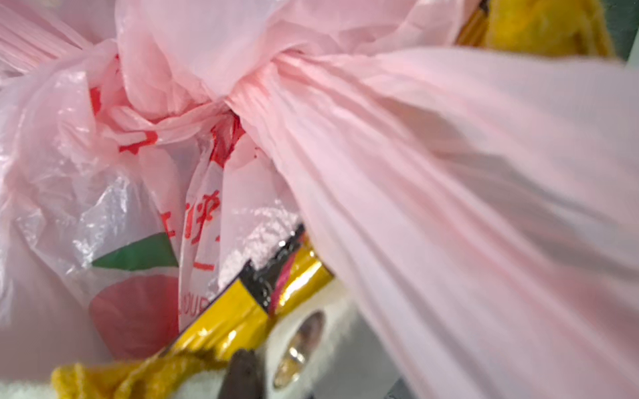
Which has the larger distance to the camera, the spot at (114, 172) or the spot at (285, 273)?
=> spot at (114, 172)
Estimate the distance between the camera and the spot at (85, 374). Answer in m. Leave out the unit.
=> 0.094
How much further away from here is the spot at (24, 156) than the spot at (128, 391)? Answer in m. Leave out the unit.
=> 0.038
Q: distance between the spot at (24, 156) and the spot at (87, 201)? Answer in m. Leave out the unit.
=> 0.024
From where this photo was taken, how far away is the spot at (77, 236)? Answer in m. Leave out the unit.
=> 0.149
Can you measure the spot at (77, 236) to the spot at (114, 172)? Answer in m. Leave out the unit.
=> 0.024
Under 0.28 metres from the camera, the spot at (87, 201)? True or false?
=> True.
